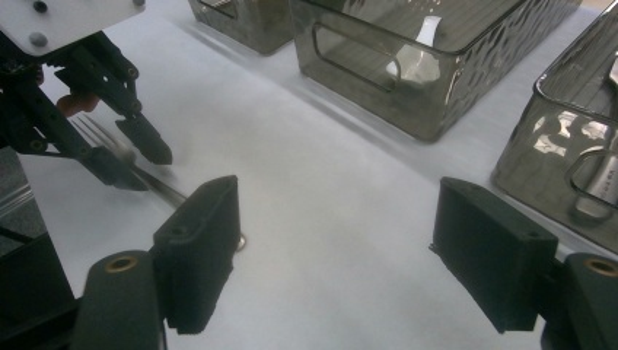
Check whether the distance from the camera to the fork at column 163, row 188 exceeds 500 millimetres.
no
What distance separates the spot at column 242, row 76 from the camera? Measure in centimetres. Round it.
31 centimetres
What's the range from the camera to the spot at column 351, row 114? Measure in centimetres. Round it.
26 centimetres
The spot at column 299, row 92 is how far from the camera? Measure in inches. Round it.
11 inches
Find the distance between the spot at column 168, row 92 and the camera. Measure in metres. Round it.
0.31 metres
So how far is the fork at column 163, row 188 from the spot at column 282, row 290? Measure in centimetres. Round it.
12 centimetres
